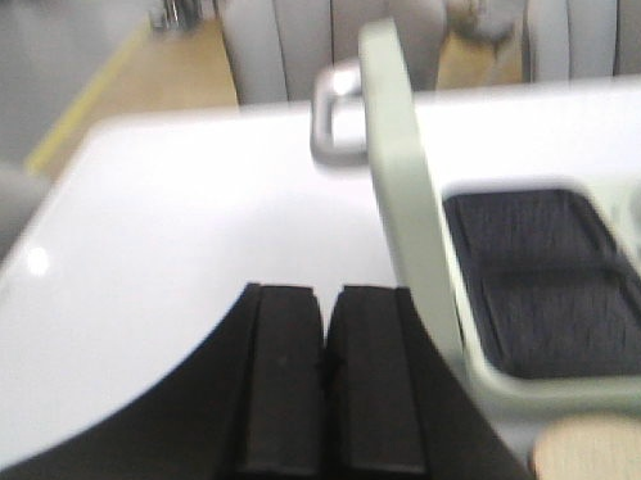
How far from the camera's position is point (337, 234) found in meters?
0.686

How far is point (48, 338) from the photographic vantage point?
0.596 meters

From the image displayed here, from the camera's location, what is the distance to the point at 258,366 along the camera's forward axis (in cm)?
9.2

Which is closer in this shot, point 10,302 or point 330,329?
point 330,329

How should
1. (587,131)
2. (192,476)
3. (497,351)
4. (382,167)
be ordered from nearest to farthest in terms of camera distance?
(192,476) < (382,167) < (497,351) < (587,131)

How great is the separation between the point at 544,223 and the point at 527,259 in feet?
0.182

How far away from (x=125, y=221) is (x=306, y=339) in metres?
0.677

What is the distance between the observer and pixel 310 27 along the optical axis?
4.774 feet

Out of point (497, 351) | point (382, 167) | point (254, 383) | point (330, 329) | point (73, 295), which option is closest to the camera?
point (254, 383)

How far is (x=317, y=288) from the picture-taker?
2.036 feet

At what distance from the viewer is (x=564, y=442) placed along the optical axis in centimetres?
42.3

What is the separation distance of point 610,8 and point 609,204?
0.827m

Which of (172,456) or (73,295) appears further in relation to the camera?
(73,295)

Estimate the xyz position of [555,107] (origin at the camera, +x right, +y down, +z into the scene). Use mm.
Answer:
(331, -187, 879)

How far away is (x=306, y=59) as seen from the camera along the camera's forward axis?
1496mm

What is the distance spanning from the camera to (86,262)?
0.682 meters

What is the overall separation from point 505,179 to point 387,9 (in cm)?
83.3

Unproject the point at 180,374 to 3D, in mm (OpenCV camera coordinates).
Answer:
(-19, 18, 87)

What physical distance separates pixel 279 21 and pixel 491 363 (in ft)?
3.818

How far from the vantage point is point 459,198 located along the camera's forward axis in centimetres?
61.8

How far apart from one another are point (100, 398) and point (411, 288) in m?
0.304

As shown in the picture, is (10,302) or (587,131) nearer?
(10,302)

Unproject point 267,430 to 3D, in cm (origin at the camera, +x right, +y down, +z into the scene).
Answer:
(-0.6, 2.3, 8.1)
